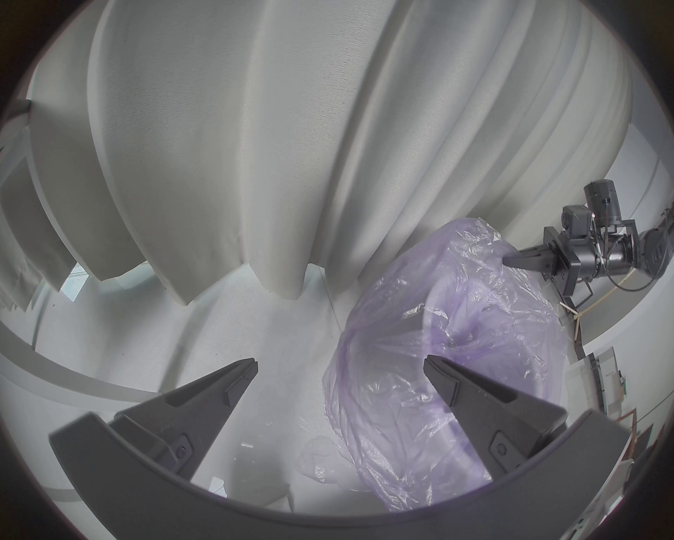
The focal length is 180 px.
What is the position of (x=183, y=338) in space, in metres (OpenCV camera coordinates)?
(-0.280, 0.124, 0.259)

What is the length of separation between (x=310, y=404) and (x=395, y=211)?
34.1 centimetres

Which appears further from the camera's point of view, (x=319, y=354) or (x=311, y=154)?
(x=319, y=354)

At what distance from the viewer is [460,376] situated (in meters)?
0.060

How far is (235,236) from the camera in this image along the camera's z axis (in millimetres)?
294

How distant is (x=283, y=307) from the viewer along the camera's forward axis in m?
0.364

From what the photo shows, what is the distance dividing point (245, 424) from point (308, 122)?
0.405 m

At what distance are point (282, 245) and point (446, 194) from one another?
282mm

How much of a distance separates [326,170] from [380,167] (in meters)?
0.087

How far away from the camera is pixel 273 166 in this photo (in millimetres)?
178

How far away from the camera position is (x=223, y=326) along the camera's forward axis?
0.984 ft

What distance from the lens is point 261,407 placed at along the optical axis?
9.53 inches

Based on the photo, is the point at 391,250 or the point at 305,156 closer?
the point at 305,156

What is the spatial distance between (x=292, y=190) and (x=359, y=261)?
17.3 cm

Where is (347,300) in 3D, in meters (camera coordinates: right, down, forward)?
(0.027, 0.071, 0.421)

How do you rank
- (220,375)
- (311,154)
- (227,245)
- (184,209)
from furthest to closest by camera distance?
(227,245) > (184,209) > (311,154) > (220,375)

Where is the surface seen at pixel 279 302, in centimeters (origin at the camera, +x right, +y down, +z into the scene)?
(-11.9, 6.8, 36.6)

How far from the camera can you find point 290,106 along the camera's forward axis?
127mm

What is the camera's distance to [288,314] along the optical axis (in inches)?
14.07

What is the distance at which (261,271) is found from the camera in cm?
32.4

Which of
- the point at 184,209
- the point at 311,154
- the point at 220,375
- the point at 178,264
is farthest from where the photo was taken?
the point at 178,264

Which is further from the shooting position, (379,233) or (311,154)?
(379,233)

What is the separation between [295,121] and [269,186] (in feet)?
0.276
